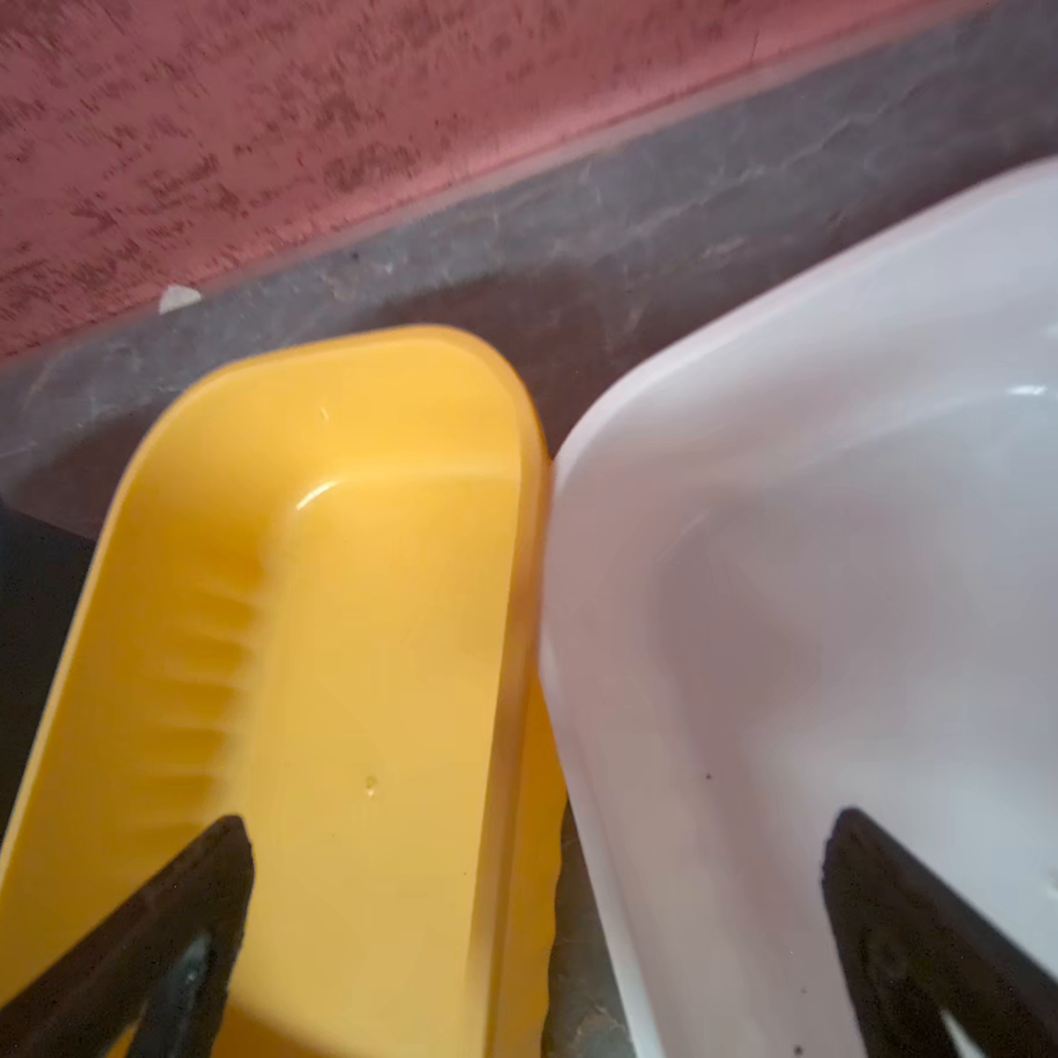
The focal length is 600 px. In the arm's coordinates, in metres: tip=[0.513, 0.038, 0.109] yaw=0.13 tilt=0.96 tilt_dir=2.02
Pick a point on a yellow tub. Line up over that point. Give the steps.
Yellow tub: at (389, 641)
Where the gripper would land: (574, 843)
Error right in the image ≈ -0.088 m
Error up in the image ≈ 0.056 m
Image right, in the arm's axes = (cos(yaw), sin(yaw)) = (cos(0.13), sin(0.13)) = (0.992, 0.130)
Image up, in the arm's axes = (-sin(yaw), cos(yaw)) = (-0.130, 0.992)
Move = error right × image right + error up × image up = -0.088 × (0.992, 0.130) + 0.056 × (-0.130, 0.992) = (-0.095, 0.044) m
Target = tip + move = (0.513, 0.038) + (-0.095, 0.044) = (0.418, 0.082) m
Distance to move = √((-0.095)² + 0.044²) = 0.105 m
Lined up before moving (within 0.02 m)? 0.105 ≥ 0.02, so no
